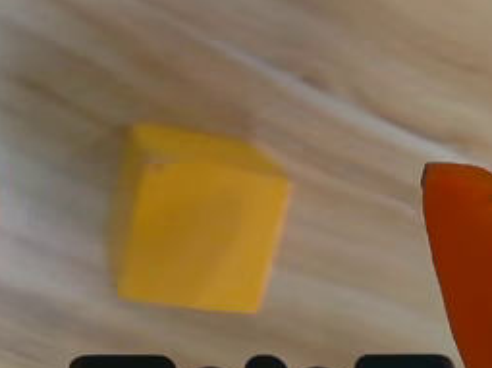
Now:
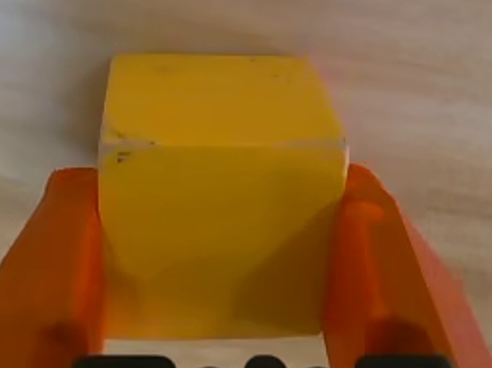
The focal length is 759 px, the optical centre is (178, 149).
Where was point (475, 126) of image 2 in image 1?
[381, 314]
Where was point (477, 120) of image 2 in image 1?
[383, 310]
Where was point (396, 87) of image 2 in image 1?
[337, 281]
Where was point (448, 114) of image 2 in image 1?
[366, 304]
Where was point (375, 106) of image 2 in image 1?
[323, 292]
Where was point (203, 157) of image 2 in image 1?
[244, 300]
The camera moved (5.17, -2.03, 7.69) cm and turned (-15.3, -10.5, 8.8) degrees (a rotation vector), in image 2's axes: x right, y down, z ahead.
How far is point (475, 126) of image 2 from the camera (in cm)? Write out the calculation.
Match in image 1: (381, 314)
Lens distortion: small
Corrected for the turn = (381, 314) rotated by (15.3, 10.5, -8.8) degrees = (544, 68)
Disparity in x = 544 − 475 = 69 px
Pixels from centre = 544 − 178 = 366 px
Depth = (focal length × move right − pixels from centre × move ahead) / disparity = (759 × 5.17 − 366 × 7.69) / 69 = (3924.03 − 2814.54) / 69 = 1109.49 / 69 = 16.1 cm
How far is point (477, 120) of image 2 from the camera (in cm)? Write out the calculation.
Match in image 1: (383, 310)
Lens distortion: small
Corrected for the turn = (383, 310) rotated by (15.3, 10.5, -8.8) degrees = (546, 63)
Disparity in x = 546 − 477 = 69 px
Pixels from centre = 546 − 178 = 368 px
Depth = (focal length × move right − pixels from centre × move ahead) / disparity = (759 × 5.17 − 368 × 7.69) / 69 = (3924.03 − 2829.92) / 69 = 1094.11 / 69 = 15.9 cm
